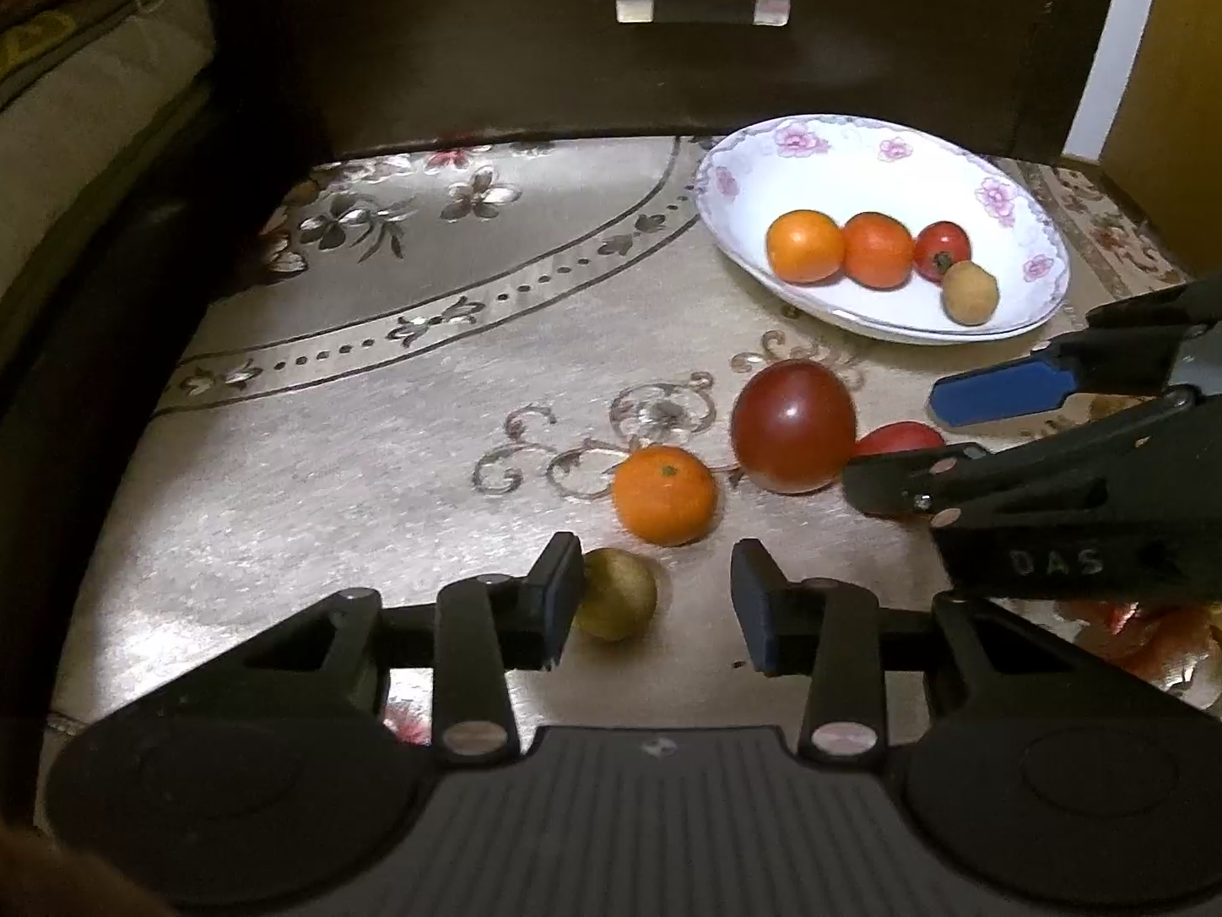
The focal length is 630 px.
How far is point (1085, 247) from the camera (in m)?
0.309
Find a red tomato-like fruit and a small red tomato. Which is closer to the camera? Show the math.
Red tomato-like fruit: at (795, 423), depth ≈ 18.3 cm
Small red tomato: at (940, 244), depth ≈ 25.4 cm
Compare the depths: 18.3 < 25.4
Closer to the camera: red tomato-like fruit
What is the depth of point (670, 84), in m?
0.327
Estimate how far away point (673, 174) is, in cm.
32.9
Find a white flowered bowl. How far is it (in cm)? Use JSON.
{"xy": [842, 168], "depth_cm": 32.1}
